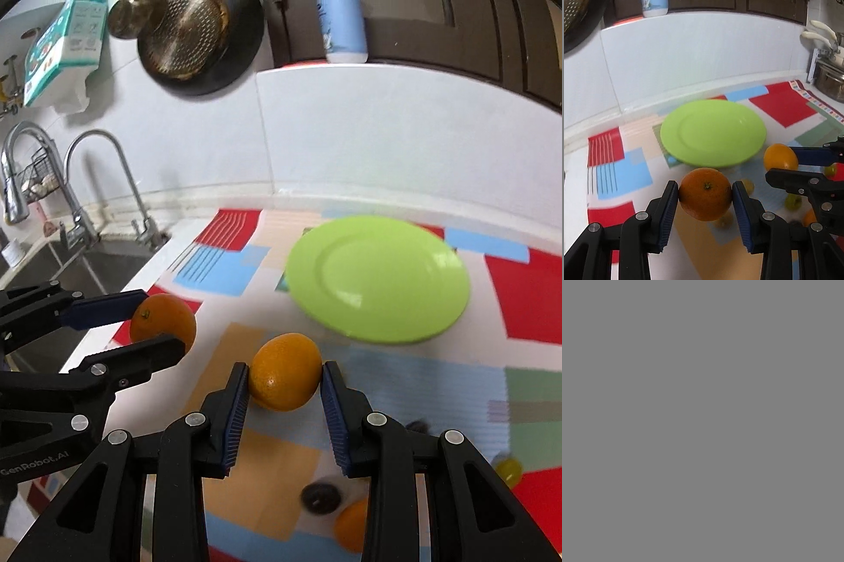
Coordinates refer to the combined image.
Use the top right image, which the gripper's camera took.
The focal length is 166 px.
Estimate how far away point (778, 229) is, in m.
0.06
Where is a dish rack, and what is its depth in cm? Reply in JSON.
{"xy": [813, 66], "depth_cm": 51.4}
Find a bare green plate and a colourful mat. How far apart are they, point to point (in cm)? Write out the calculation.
Bare green plate: pixel (713, 134), depth ≈ 34.0 cm
Colourful mat: pixel (631, 173), depth ≈ 27.8 cm
Difference across the image ≈ 16.7 cm
Depth difference = 34.0 - 27.8 = 6.2 cm
Distance = √(difference across the image² + depth difference²) = √(16.7² + 6.2²) = 17.8 cm
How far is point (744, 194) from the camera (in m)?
0.10
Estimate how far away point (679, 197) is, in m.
0.11
